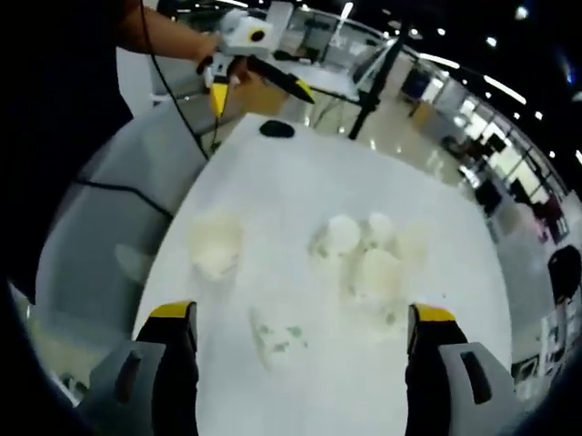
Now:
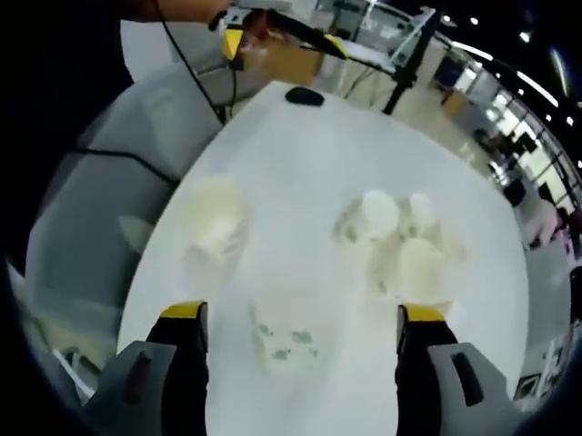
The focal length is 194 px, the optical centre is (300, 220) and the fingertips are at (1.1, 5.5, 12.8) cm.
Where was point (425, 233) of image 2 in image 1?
[384, 246]
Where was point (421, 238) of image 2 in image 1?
[381, 250]
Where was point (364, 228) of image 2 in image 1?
[332, 246]
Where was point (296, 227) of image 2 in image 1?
[278, 248]
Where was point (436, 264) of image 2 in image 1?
[394, 269]
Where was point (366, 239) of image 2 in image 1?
[335, 254]
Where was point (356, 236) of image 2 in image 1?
[327, 253]
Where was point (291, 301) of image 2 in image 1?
[280, 307]
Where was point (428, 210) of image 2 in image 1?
[386, 227]
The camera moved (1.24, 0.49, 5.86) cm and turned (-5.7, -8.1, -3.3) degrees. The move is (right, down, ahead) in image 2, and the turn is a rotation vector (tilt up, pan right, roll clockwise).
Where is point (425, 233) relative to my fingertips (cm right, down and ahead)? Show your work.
Same point in image 1: (384, 246)
Lens distortion: too large to triangulate
Depth: about 20.3 cm
Right of the camera: about 15.4 cm
Down from the camera: about 1.6 cm
From the fingertips = (right, down, depth) - fingertips = (15.4, 1.6, 20.3) - (1.1, 5.5, 12.8) = (14.3, -3.9, 7.5) cm
Between the fingers? no
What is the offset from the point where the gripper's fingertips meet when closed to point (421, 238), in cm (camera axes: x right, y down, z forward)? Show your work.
Same point in image 1: (381, 250)
Lens distortion: too large to triangulate
Depth: about 18.6 cm
Right of the camera: about 13.5 cm
Down from the camera: about 2.0 cm
From the fingertips = (right, down, depth) - fingertips = (13.5, 2.0, 18.6) - (1.1, 5.5, 12.8) = (12.4, -3.5, 5.8) cm
Between the fingers? no
